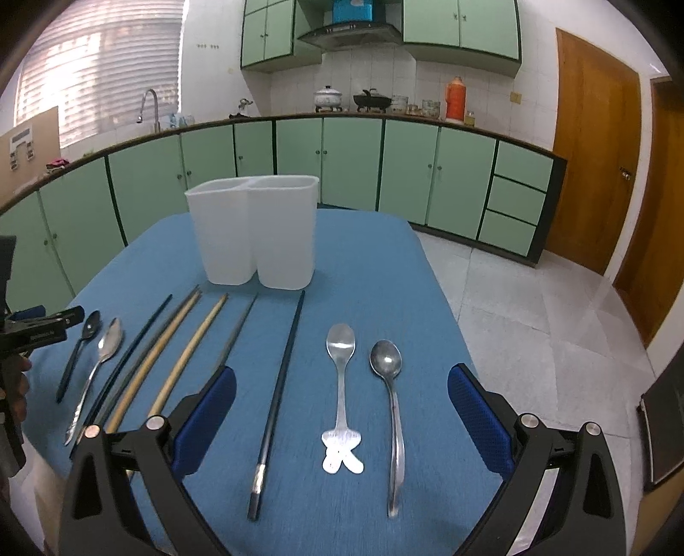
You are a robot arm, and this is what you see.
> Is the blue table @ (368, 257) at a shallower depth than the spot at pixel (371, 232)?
Yep.
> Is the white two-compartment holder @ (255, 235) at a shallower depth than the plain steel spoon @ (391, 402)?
Nope.
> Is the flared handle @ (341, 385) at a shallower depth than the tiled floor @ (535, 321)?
Yep.
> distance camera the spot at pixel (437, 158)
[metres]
1.424 metres.
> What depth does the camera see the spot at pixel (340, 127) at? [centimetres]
160.6 centimetres.
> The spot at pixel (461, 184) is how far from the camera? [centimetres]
143.9 centimetres.
